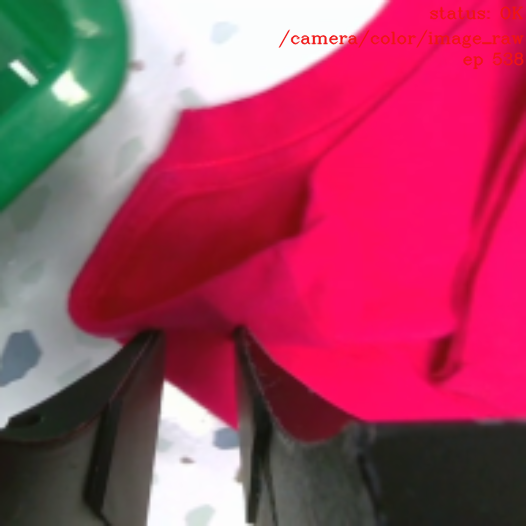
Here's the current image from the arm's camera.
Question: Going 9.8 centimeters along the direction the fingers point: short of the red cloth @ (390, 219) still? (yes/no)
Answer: No

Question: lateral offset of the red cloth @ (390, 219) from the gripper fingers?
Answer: Looks like 7.4 centimeters right.

